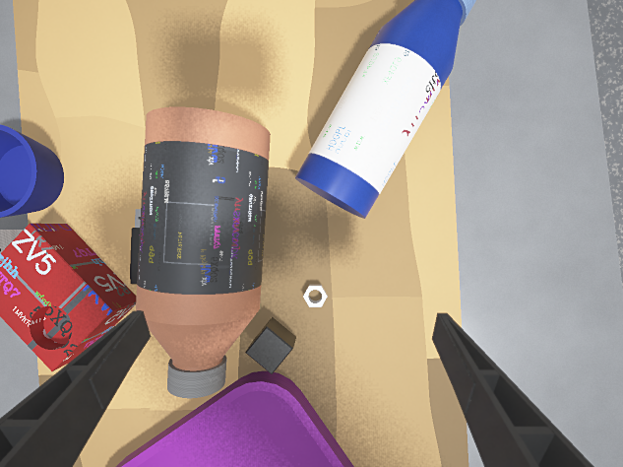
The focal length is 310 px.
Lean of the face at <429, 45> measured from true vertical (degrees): 76
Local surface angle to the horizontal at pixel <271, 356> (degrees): 0
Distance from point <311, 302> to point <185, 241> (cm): 8.7
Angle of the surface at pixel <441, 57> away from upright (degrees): 53
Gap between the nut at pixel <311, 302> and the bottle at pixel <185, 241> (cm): 2.8
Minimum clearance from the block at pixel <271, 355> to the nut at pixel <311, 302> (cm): 2.2
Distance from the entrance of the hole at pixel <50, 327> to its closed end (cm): 0.9
